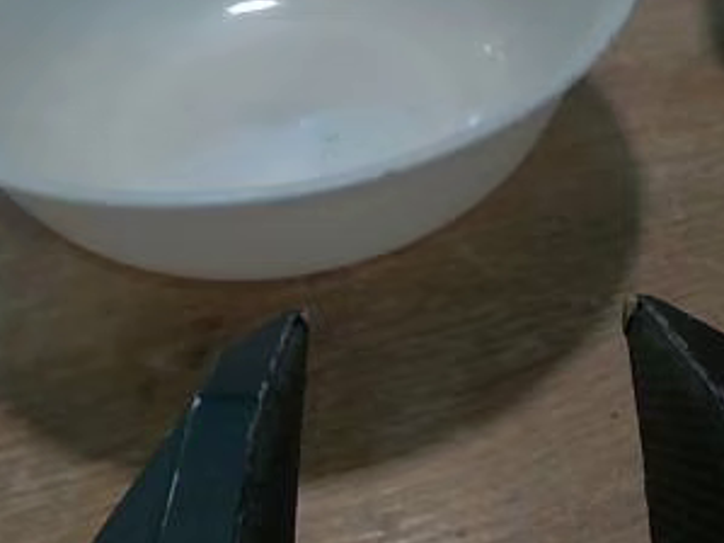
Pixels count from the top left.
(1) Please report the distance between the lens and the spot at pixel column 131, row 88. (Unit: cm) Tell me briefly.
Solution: The spot at pixel column 131, row 88 appears at a camera distance of 23.5cm.
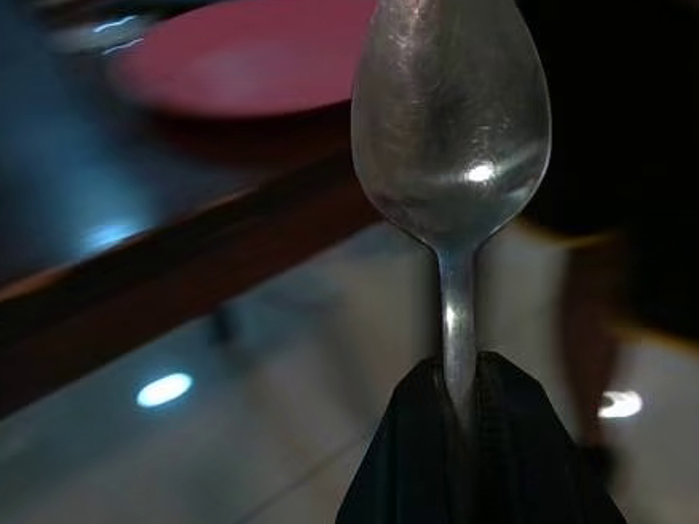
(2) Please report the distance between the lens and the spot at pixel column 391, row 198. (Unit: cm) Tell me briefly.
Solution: The spot at pixel column 391, row 198 appears at a camera distance of 12.5cm.
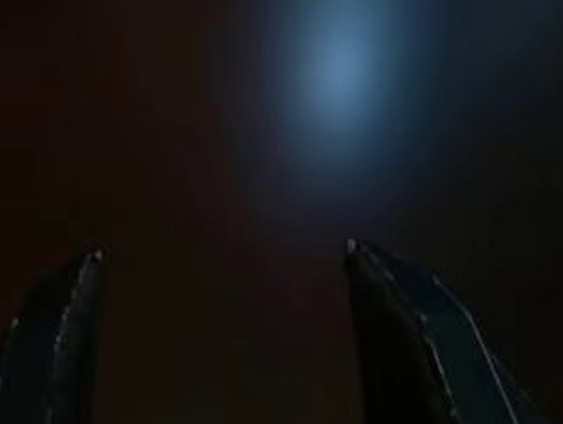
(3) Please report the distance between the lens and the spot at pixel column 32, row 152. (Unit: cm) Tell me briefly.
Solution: The spot at pixel column 32, row 152 appears at a camera distance of 25.4cm.
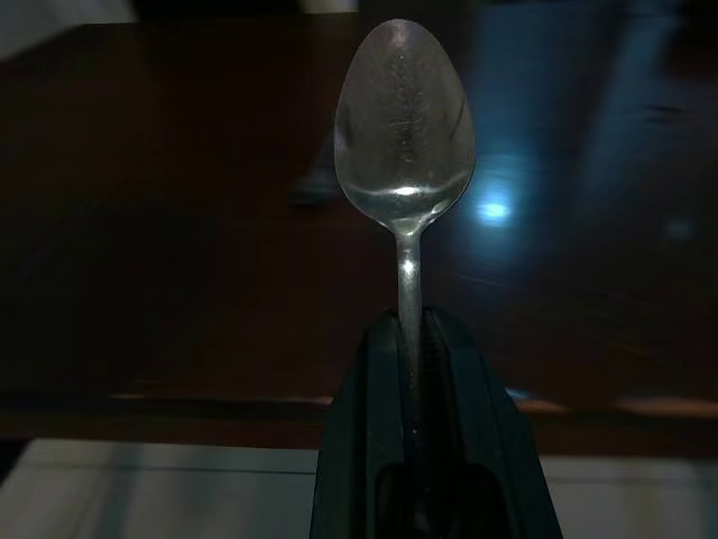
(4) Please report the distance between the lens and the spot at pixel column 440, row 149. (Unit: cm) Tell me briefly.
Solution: The spot at pixel column 440, row 149 appears at a camera distance of 12.6cm.
